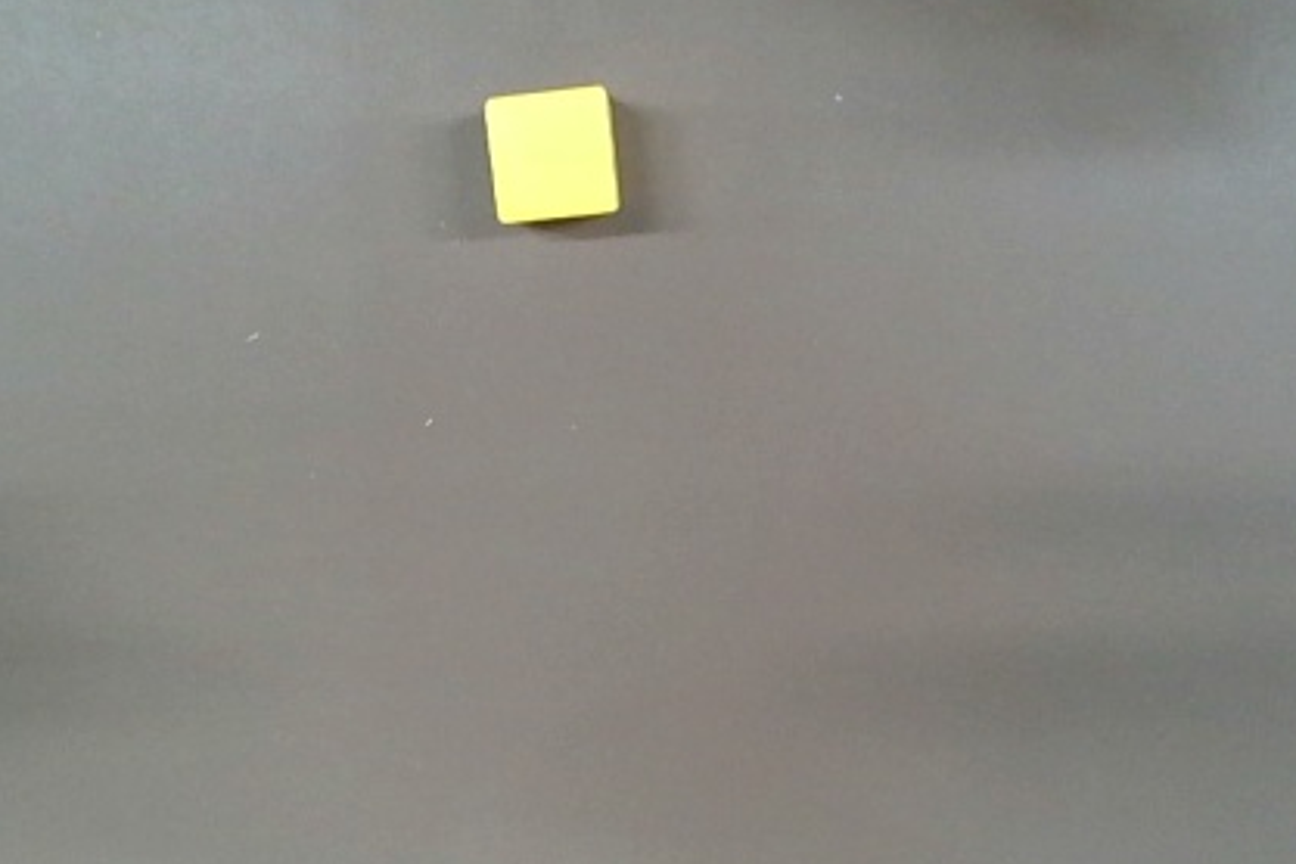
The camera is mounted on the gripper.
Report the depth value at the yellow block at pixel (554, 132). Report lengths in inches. The yellow block at pixel (554, 132) sits about 19.1 inches away.
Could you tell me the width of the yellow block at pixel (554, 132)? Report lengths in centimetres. 4.9 centimetres
